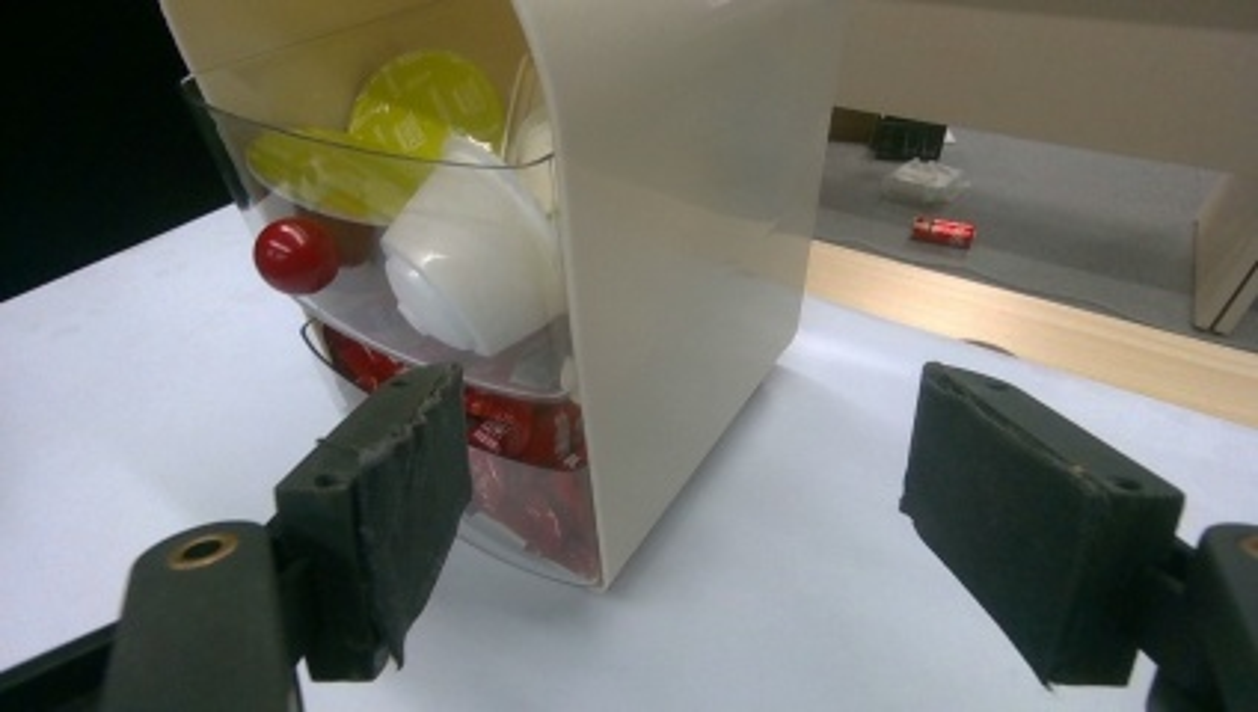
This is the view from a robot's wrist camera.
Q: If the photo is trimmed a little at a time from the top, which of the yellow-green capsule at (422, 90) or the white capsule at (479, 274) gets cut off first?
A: the yellow-green capsule
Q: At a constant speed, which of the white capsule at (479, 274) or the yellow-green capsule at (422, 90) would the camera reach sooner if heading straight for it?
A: the white capsule
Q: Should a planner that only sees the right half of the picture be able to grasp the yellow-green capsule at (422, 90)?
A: no
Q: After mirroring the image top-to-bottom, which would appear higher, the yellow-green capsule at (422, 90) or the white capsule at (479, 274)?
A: the white capsule
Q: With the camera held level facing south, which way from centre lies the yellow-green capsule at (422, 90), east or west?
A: east
